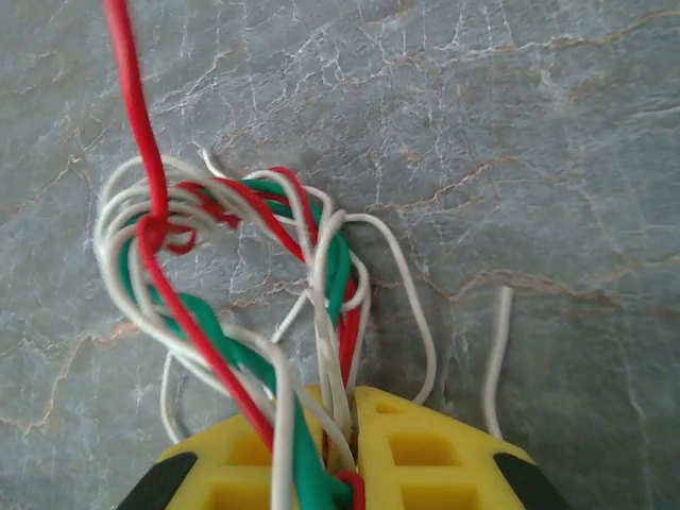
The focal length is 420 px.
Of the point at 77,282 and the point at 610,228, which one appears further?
the point at 77,282

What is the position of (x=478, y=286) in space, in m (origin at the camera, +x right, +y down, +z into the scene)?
(0.029, 0.008, 0.091)

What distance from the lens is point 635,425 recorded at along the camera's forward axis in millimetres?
72

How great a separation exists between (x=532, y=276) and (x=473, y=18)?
66mm

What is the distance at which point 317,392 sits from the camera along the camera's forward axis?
0.09 metres

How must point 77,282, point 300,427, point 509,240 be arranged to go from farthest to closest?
point 77,282
point 509,240
point 300,427

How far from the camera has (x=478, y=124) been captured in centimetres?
9.7

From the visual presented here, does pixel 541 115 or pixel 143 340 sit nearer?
pixel 541 115

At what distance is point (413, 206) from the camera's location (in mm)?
102

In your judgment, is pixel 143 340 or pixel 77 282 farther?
pixel 77 282

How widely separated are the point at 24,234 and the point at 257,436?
0.22 meters

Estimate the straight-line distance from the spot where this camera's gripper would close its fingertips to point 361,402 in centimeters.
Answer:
1.3

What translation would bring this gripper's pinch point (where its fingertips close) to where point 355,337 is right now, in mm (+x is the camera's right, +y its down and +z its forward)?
(2, -15, 5)

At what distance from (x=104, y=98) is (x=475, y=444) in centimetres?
21.9

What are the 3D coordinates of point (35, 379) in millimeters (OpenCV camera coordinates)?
(-139, 58, 185)

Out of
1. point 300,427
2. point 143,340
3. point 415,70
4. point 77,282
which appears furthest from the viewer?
point 77,282

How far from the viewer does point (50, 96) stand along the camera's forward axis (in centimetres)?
23.6

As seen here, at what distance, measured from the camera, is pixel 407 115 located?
108 millimetres

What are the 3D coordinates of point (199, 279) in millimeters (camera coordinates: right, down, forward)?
(-49, 10, 139)

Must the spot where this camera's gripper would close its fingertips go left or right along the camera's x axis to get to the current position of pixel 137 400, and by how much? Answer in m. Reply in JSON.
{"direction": "left", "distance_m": 0.073}

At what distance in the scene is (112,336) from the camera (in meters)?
0.16

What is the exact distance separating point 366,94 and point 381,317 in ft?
0.20

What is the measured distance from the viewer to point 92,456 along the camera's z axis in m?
0.15

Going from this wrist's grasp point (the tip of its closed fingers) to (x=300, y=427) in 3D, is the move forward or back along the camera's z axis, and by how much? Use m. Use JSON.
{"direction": "back", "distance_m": 0.030}

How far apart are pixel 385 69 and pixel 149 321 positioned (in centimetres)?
8.8

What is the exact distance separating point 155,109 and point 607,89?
16.3cm

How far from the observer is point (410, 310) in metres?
0.10
